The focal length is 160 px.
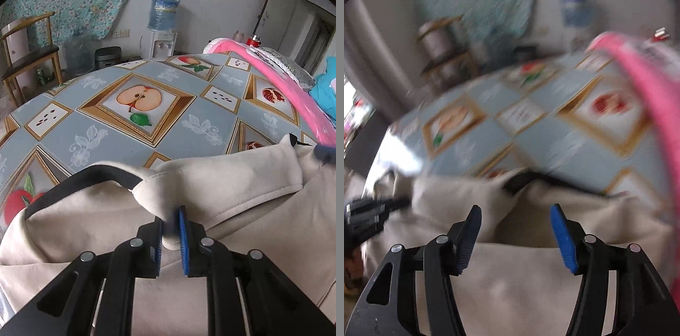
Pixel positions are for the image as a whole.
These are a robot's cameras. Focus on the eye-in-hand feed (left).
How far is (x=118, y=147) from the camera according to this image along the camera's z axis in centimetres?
16.9

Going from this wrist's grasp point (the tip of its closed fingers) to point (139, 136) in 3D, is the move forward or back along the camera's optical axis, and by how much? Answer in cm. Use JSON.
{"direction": "forward", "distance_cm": 5.2}

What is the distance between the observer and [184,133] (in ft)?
0.635

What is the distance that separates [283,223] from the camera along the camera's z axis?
12.5cm

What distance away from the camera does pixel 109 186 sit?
12.4 cm

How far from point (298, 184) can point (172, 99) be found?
21.2cm

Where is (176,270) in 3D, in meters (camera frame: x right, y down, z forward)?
(0.007, 0.072, 0.096)

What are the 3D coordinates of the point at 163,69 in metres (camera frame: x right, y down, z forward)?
(-0.008, -0.205, 0.285)

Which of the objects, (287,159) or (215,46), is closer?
(287,159)

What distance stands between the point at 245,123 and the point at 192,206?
0.591 ft

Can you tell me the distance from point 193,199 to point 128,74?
0.846 ft

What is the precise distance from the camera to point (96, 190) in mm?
119

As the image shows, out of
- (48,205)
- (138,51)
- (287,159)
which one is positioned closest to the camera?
(48,205)

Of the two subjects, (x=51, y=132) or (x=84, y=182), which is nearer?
(x=84, y=182)

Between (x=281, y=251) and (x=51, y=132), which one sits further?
(x=51, y=132)

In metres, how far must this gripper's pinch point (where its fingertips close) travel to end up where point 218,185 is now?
0.050

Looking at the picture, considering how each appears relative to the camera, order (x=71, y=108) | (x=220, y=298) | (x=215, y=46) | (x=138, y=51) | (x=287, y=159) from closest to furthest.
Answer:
1. (x=220, y=298)
2. (x=287, y=159)
3. (x=71, y=108)
4. (x=215, y=46)
5. (x=138, y=51)

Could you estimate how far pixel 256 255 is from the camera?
63 millimetres

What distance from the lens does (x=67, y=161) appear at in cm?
15.1

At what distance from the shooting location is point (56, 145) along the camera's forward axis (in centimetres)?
15.9

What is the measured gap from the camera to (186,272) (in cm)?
6.6

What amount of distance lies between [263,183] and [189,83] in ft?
0.735

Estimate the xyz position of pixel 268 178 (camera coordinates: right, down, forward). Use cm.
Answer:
(10.0, 0.9, 13.5)

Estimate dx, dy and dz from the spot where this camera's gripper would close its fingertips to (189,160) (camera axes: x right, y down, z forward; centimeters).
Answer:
(1.9, -4.6, 1.2)

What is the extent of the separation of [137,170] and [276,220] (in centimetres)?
14.1

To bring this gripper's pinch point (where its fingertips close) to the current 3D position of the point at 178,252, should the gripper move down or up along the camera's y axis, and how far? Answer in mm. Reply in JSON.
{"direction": "down", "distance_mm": 23}

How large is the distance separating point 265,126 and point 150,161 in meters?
0.217
